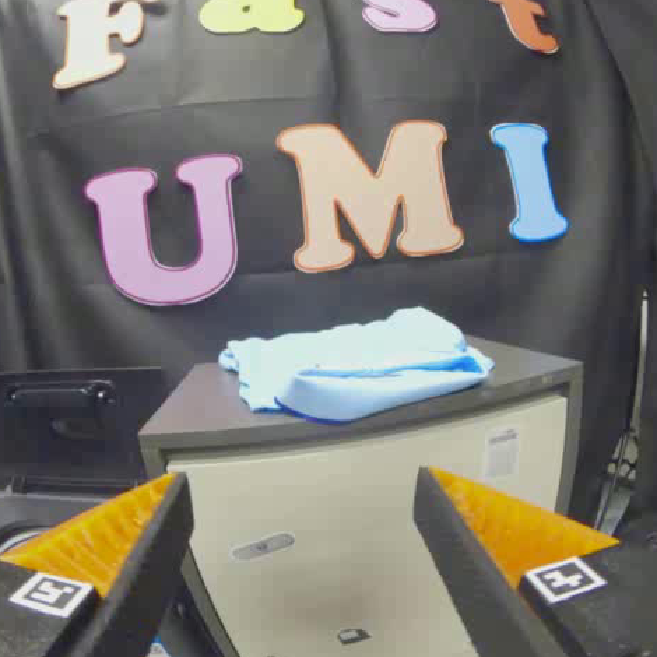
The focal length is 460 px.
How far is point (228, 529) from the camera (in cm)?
31.6
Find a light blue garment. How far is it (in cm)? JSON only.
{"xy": [347, 372], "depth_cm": 34.1}
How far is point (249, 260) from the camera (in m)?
0.825
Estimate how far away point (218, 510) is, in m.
0.315
